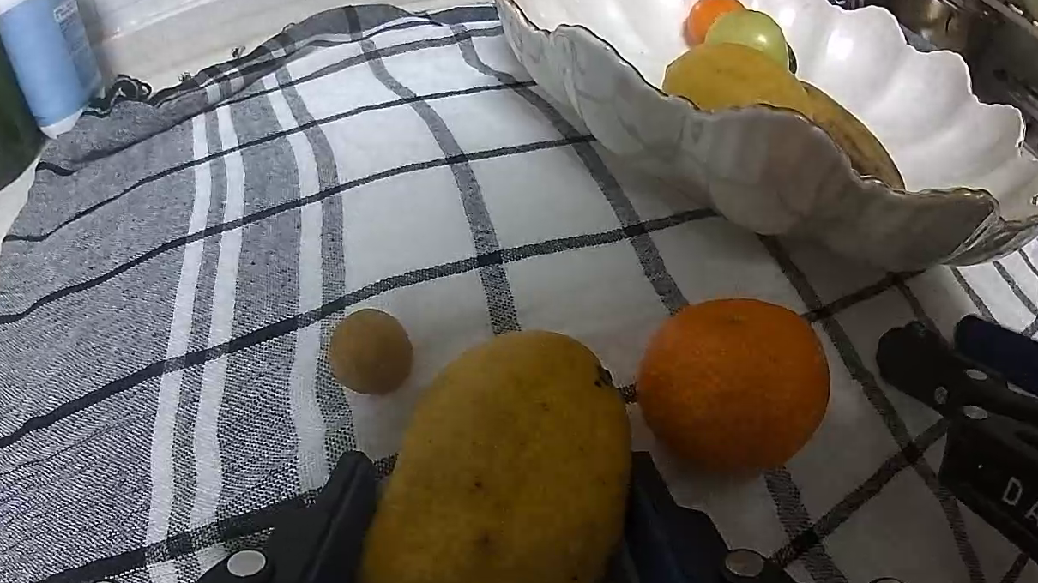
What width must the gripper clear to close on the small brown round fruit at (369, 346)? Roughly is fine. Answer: 22 mm.
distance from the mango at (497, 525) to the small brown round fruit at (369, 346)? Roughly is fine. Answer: 63 mm.
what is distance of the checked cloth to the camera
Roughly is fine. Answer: 139 mm.
